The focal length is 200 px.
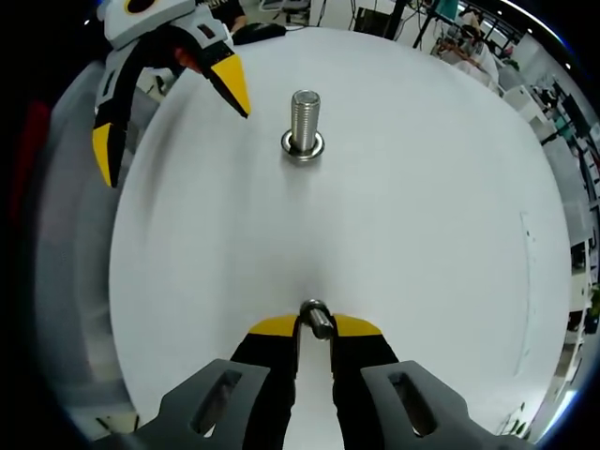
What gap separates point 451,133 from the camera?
0.660 ft

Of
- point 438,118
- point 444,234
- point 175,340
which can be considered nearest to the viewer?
point 175,340

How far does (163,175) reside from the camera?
0.534ft

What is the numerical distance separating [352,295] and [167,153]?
23.4 centimetres

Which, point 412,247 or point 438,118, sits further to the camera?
point 438,118

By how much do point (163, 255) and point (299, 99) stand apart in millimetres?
167

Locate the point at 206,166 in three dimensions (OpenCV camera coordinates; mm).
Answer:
(-96, -60, 167)

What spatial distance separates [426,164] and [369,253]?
123 millimetres

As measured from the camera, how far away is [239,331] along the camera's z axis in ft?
0.438

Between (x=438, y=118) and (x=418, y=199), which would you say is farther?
(x=438, y=118)

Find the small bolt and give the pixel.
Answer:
(318, 318)

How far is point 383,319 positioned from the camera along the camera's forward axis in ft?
0.461

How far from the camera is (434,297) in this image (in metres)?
0.146

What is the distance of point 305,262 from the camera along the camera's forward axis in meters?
0.149

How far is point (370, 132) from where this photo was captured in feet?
0.610

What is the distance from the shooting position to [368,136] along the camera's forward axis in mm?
184

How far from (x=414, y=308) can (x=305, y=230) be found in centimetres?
11.6

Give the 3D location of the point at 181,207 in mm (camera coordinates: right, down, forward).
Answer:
(-114, -20, 155)
